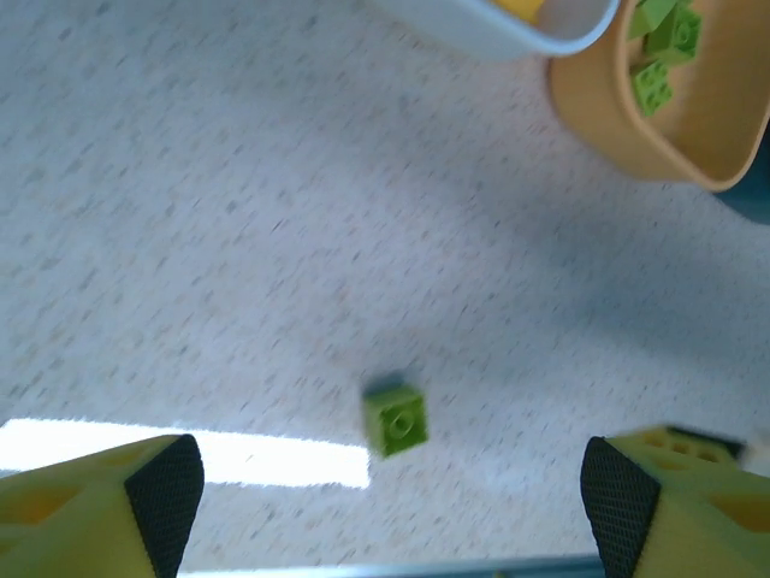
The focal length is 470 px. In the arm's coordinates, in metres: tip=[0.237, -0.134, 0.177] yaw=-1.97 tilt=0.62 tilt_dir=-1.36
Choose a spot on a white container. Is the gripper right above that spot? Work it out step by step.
White container: at (477, 27)
Where the gripper would land: (228, 318)
Offset right in the image: about 0.115 m
Offset up in the image: about 0.143 m
Image right, in the arm's axes = (cos(yaw), sin(yaw)) = (cos(-1.97), sin(-1.97)) = (-0.389, -0.921)
Image up, in the arm's axes = (-sin(yaw), cos(yaw)) = (0.921, -0.389)
Move = offset right * image right + offset up * image up = 0.115 * (-0.389, -0.921) + 0.143 * (0.921, -0.389) = (0.087, -0.162) m
New position = tip + move = (0.237, -0.134) + (0.087, -0.162) = (0.324, -0.296) m
Distance to move = sqrt(0.087^2 + (-0.162)^2) = 0.184 m
Lined up (within 0.02 m)? 0.184 >= 0.02, so no
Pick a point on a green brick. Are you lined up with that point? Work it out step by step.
Green brick: at (394, 412)
Where the gripper would land: (228, 318)
Offset right in the image: about 0.086 m
Offset up in the image: about -0.060 m
Image right, in the arm's axes = (cos(yaw), sin(yaw)) = (cos(-1.97), sin(-1.97)) = (-0.389, -0.921)
Image up, in the arm's axes = (-sin(yaw), cos(yaw)) = (0.921, -0.389)
Move = offset right * image right + offset up * image up = 0.086 * (-0.389, -0.921) + (-0.060) * (0.921, -0.389) = (-0.089, -0.056) m
New position = tip + move = (0.237, -0.134) + (-0.089, -0.056) = (0.148, -0.190) m
Distance to move = sqrt((-0.089)^2 + (-0.056)^2) = 0.105 m
Lined up (within 0.02 m)? 0.105 >= 0.02, so no
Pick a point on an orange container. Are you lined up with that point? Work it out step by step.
Orange container: at (702, 139)
Where the gripper would land: (228, 318)
Offset right in the image: about 0.350 m
Offset up in the image: about 0.112 m
Image right, in the arm's axes = (cos(yaw), sin(yaw)) = (cos(-1.97), sin(-1.97)) = (-0.389, -0.921)
Image up, in the arm's axes = (-sin(yaw), cos(yaw)) = (0.921, -0.389)
Move = offset right * image right + offset up * image up = 0.350 * (-0.389, -0.921) + 0.112 * (0.921, -0.389) = (-0.033, -0.366) m
New position = tip + move = (0.237, -0.134) + (-0.033, -0.366) = (0.204, -0.500) m
Distance to move = sqrt((-0.033)^2 + (-0.366)^2) = 0.367 m
Lined up (within 0.02 m)? 0.367 >= 0.02, so no
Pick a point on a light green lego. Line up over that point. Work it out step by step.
Light green lego: at (651, 87)
Where the gripper would land: (228, 318)
Offset right in the image: about 0.293 m
Offset up in the image: about 0.144 m
Image right, in the arm's axes = (cos(yaw), sin(yaw)) = (cos(-1.97), sin(-1.97)) = (-0.389, -0.921)
Image up, in the arm's axes = (-sin(yaw), cos(yaw)) = (0.921, -0.389)
Move = offset right * image right + offset up * image up = 0.293 * (-0.389, -0.921) + 0.144 * (0.921, -0.389) = (0.019, -0.326) m
New position = tip + move = (0.237, -0.134) + (0.019, -0.326) = (0.256, -0.460) m
Distance to move = sqrt(0.019^2 + (-0.326)^2) = 0.327 m
Lined up before moving (within 0.02 m)? 0.327 >= 0.02, so no
